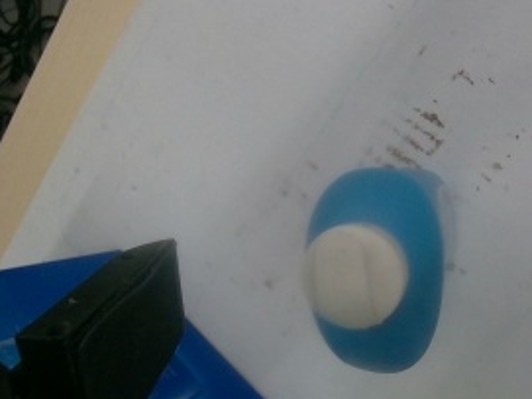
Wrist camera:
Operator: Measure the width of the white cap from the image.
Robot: About 31 mm.
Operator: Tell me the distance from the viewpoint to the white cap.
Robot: About 123 mm.
